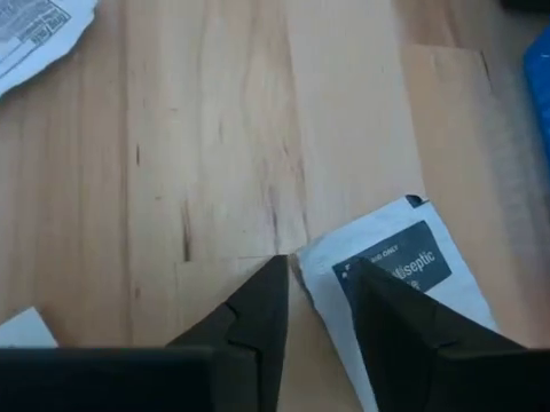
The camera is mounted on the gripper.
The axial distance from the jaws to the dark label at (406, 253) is 1.1 centimeters.
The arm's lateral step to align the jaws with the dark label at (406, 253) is 2.9 centimeters to the right.
